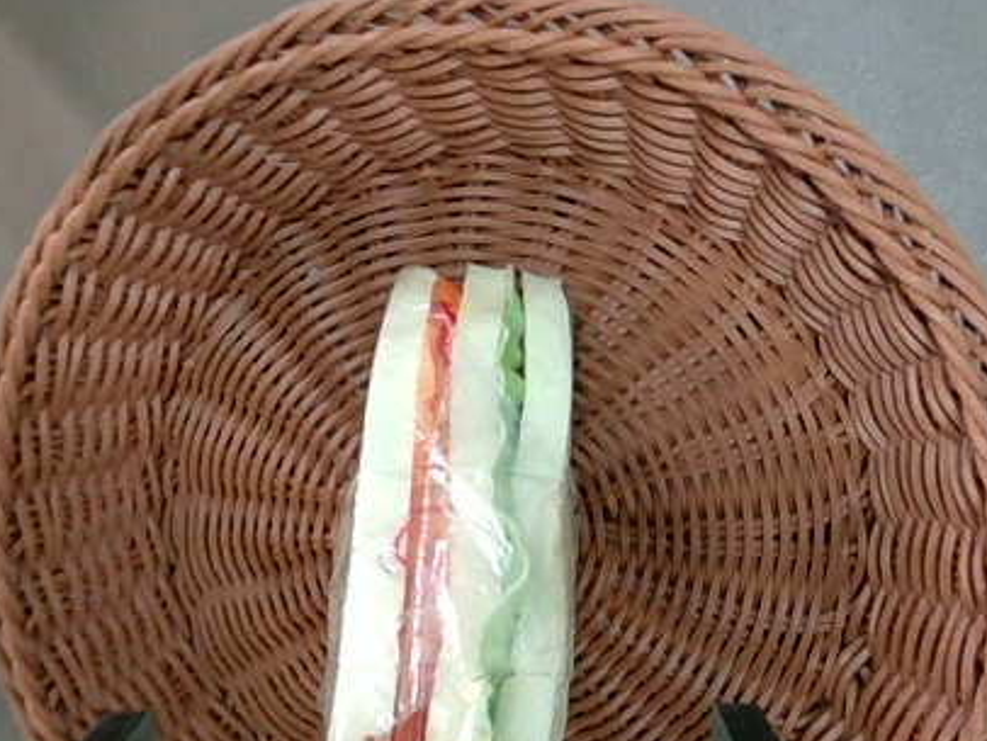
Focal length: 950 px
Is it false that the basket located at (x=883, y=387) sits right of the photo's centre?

no

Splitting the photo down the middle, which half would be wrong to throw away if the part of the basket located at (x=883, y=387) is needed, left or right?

right

